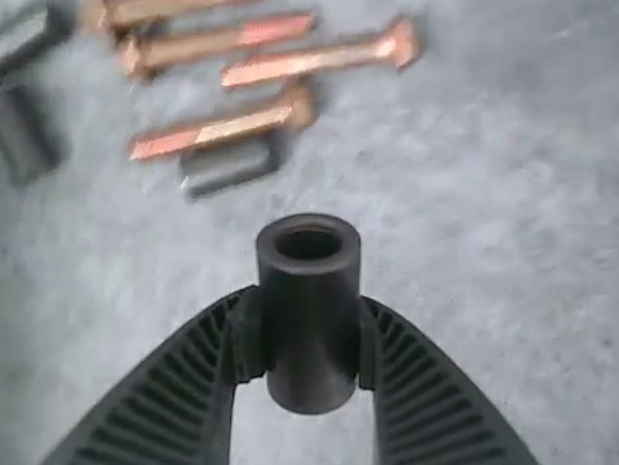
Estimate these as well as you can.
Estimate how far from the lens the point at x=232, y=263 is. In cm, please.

The point at x=232, y=263 sits about 25.5 centimeters away.

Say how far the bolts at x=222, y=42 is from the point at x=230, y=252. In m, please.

Just about 0.084 meters.

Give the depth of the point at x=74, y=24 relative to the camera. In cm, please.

Somewhere near 24.5 centimeters.

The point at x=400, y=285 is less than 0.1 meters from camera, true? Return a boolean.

false

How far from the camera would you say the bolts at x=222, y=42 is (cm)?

The depth is 23.0 centimeters.

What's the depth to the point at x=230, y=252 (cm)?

That's 25.4 centimeters.

